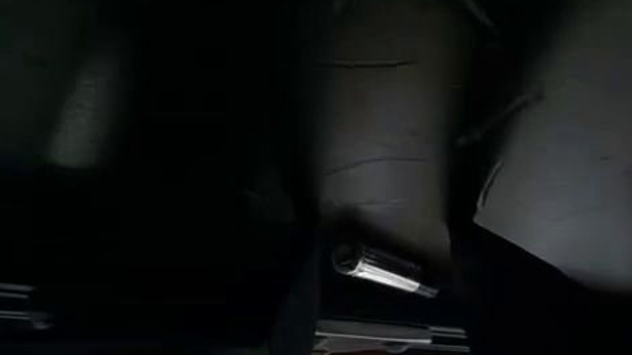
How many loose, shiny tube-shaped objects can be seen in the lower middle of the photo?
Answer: Just one
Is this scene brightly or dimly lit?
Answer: Very dimly lit
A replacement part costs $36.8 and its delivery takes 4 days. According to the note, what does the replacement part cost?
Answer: The replacement part costs $36.8.
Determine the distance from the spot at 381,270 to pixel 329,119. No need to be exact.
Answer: roughly 51 mm
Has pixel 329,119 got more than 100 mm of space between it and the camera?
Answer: no
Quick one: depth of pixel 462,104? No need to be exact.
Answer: roughly 69 mm
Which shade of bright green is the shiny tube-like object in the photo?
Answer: It isn't green; it's silver
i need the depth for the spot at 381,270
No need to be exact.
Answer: roughly 110 mm
